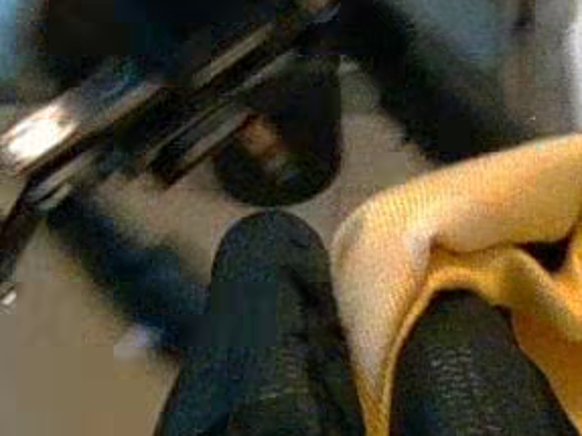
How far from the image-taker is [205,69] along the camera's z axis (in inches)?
6.15

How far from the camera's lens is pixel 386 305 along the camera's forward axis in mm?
72

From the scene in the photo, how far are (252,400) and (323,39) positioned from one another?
127 millimetres

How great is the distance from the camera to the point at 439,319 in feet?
0.232

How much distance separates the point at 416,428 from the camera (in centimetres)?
6.5

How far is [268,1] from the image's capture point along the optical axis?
16.4 centimetres

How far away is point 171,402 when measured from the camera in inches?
2.71

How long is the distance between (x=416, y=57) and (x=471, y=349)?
11.2 centimetres

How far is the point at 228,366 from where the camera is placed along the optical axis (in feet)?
0.222

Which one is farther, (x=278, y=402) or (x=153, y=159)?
(x=153, y=159)

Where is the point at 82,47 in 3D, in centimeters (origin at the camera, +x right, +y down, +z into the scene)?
(-4.1, -3.3, 15.9)

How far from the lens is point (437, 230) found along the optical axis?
75 millimetres

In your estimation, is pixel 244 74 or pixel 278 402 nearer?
pixel 278 402

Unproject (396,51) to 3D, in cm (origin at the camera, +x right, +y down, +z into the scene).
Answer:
(2.2, -3.5, 17.3)

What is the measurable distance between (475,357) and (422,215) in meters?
0.014

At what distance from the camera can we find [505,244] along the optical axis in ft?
0.260

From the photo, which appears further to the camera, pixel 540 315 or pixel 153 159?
pixel 153 159

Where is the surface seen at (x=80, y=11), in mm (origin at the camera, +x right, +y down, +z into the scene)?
(-41, -40, 156)
